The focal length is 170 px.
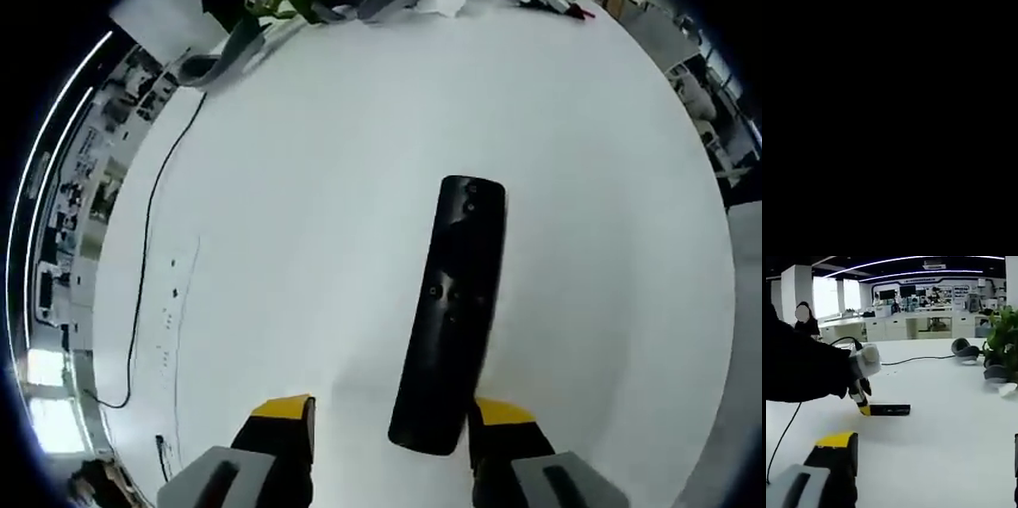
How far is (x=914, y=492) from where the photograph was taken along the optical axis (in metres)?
0.251

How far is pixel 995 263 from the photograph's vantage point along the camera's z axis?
130.43 inches

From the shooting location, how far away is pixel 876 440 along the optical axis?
1.280ft

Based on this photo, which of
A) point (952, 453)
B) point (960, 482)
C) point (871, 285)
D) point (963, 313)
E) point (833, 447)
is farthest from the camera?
point (871, 285)

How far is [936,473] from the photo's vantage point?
0.914 ft

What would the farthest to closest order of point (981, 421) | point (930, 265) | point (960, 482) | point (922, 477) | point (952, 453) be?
point (930, 265) > point (981, 421) > point (952, 453) > point (922, 477) > point (960, 482)

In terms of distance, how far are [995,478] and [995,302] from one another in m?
3.313

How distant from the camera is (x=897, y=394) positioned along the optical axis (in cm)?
55.7

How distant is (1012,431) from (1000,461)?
9.8 centimetres

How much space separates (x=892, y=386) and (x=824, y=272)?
5.302m

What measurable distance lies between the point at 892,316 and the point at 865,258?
97.61 inches

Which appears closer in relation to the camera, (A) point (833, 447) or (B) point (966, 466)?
(A) point (833, 447)

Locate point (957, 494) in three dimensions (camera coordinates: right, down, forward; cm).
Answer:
(9.6, 20.4, 22.6)

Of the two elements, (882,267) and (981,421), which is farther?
(882,267)

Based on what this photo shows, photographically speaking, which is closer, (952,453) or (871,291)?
(952,453)

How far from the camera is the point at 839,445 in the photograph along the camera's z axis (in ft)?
0.338

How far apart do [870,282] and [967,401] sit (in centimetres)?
592.7

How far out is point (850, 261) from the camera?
3.750 m

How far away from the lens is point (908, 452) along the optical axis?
343mm

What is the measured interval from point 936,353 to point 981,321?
201.9cm

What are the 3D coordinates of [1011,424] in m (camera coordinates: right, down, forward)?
(0.287, 0.119, 0.325)

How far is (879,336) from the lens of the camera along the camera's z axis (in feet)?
9.288

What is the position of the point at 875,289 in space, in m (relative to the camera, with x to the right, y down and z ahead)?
(-0.731, -3.172, 5.146)
